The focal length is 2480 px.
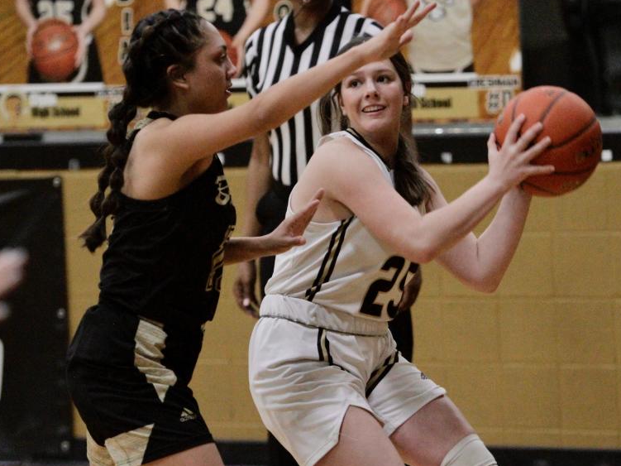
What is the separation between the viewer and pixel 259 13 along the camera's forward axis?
482 inches

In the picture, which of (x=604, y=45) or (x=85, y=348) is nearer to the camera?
(x=85, y=348)

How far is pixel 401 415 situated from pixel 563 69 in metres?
4.98

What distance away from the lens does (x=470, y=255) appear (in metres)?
6.91

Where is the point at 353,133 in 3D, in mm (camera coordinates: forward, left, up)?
(6967, -121, 279)

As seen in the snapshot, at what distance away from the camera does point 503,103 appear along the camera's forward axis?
11668 millimetres

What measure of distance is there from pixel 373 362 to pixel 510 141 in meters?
1.29

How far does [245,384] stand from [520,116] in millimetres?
6438

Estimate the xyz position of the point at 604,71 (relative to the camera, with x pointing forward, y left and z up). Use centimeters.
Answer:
(1167, -138, 76)

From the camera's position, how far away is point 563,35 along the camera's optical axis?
11.7 meters

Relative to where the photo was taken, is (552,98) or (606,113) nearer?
(552,98)

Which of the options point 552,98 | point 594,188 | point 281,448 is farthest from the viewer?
point 594,188

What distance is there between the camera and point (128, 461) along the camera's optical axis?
6.48 m

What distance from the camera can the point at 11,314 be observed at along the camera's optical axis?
12.7 metres

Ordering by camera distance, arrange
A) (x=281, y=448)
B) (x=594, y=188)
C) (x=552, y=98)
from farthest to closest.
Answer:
(x=594, y=188) > (x=281, y=448) > (x=552, y=98)

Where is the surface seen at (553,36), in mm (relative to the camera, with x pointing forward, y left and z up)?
(11696, -1148, 929)

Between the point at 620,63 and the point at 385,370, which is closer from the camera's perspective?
the point at 385,370

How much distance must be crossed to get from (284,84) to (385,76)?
1075 mm

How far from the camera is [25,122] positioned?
42.3ft

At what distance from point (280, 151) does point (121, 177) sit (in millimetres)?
2863

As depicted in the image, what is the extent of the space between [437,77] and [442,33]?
211mm

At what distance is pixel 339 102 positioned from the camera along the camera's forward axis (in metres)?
7.54

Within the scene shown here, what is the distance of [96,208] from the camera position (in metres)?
6.91
